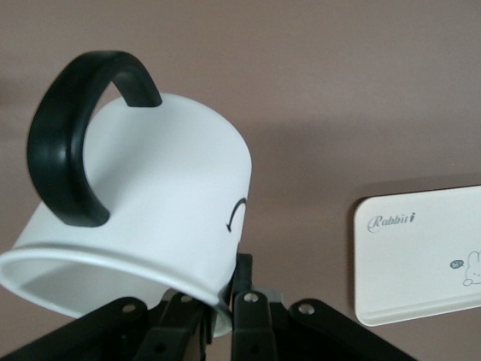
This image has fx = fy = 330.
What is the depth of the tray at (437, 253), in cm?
59.7
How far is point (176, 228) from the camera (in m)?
0.116
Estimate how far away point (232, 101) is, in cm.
48.1
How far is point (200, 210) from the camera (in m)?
0.126
